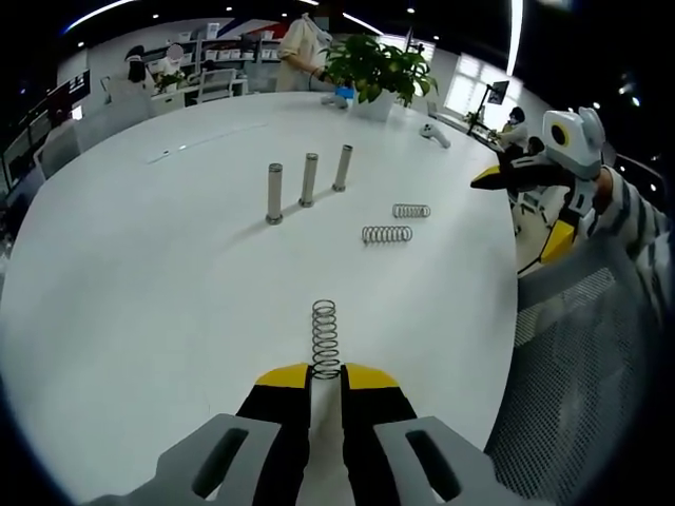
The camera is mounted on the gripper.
> Estimate the extra distance from the camera to pixel (227, 94) compared with the spring at (325, 337).
[a] 121.6 cm
[b] 193.7 cm
[c] 308.7 cm
[d] 492.0 cm
[b] 193.7 cm
> Estimate the distance between the camera and pixel (492, 144).
[a] 213.8 cm
[b] 138.5 cm
[a] 213.8 cm
> i need the depth for pixel (488, 231)
[a] 17.4 cm
[b] 6.2 cm
[c] 10.4 cm
[d] 29.0 cm
[d] 29.0 cm
> Is it the case that pixel (235, 402) is closer to the camera than pixel (406, 263)?
[a] Yes
[b] No
[a] Yes
> How far from the camera would you say pixel (313, 210) is?
[a] 23.4 cm
[b] 12.8 cm
[c] 42.6 cm
[d] 7.0 cm
[a] 23.4 cm
> How far from the camera would you say pixel (499, 329) is?
[a] 16.9 cm
[b] 26.8 cm
[a] 16.9 cm
